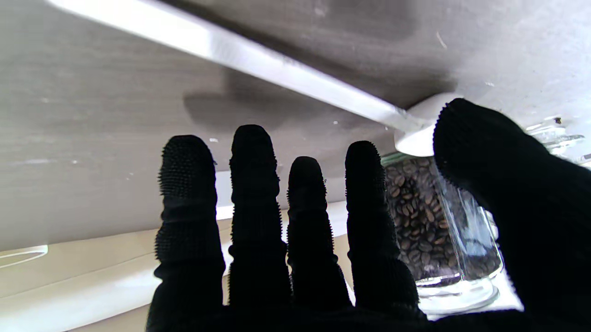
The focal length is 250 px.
Estimate how far the spoon at (277, 69) lies from the spot at pixel (483, 42) in the physical scene. [cm] Reply in plain English.
Answer:
About 8.2 cm.
Which one is more distant from the lens: the spoon at (277, 69) or the spot at pixel (516, 86)? Reply in plain English.
Answer:
It would be the spot at pixel (516, 86).
Ranking the spot at pixel (260, 28) and the spot at pixel (114, 181) by distance from the camera, which comes out farther? Reply in plain English.
Answer:
The spot at pixel (114, 181) is farther.
Depth to the spot at pixel (122, 245), please. [cm] Reply in plain English.
Answer:
Around 45.2 cm.
Could you estimate how far the spot at pixel (325, 79) is from the camera in cm? Reply in plain English.
Answer:
Around 9.8 cm.
Distance of the spot at pixel (247, 114) from camera < 5.8 cm? Reply YES or NO.
Answer:
NO
How far does the camera sit from the spot at pixel (483, 42) in cm? Reply in plain English.
Answer:
9.7 cm.
